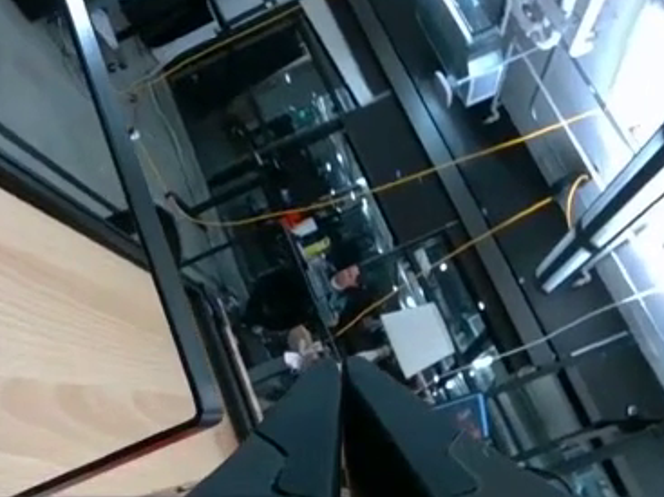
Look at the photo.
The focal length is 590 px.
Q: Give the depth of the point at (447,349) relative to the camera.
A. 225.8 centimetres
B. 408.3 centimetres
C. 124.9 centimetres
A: A
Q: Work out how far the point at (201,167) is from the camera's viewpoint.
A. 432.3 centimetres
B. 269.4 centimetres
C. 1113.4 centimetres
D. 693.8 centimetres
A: A
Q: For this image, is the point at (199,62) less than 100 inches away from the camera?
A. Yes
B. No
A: B
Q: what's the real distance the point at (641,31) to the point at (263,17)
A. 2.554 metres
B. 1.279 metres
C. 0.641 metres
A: A
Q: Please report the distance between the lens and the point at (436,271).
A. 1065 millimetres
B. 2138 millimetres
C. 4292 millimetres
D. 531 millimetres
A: C
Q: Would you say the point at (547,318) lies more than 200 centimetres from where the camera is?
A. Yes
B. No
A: A
